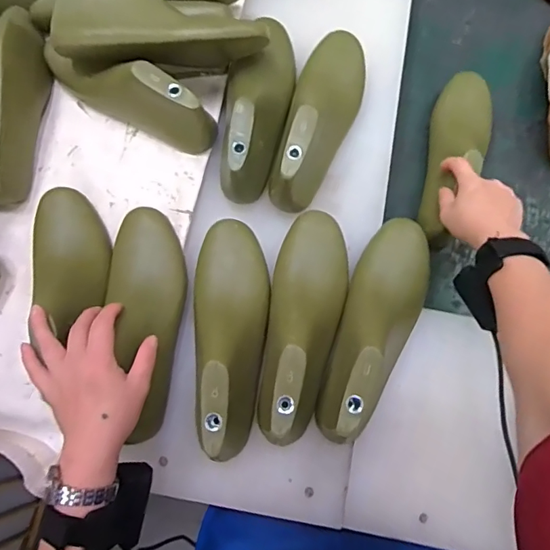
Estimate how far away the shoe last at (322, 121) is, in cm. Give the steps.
Opposite edges: (348, 32), (288, 212)
Physical span ≈ 22.6 cm
Span in the image = √((348 - 288)² + (212 - 32)²) = 190 px
Focal length ≈ 470 px
Distance = focal length × physical span / span in the image = 470 × 22.6 / 190 = 55.9 cm
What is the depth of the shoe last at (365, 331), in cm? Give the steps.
Opposite edges: (408, 218), (344, 442)
Physical span ≈ 24.1 cm
Span in the image = √((408 - 344)² + (442 - 218)²) = 233 px
Distance = focal length × physical span / span in the image = 470 × 24.1 / 233 = 48.6 cm
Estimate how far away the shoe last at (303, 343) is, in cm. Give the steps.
Opposite edges: (322, 211), (282, 446)
Physical span ≈ 25.0 cm
Span in the image = √((322 - 282)² + (446 - 211)²) = 238 px
Distance = focal length × physical span / span in the image = 470 × 25.0 / 238 = 49.4 cm
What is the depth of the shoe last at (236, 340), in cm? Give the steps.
Opposite edges: (230, 218), (230, 458)
Physical span ≈ 24.6 cm
Span in the image = 458 - 218 = 240 px
Distance = focal length × physical span / span in the image = 470 × 24.6 / 240 = 48.2 cm
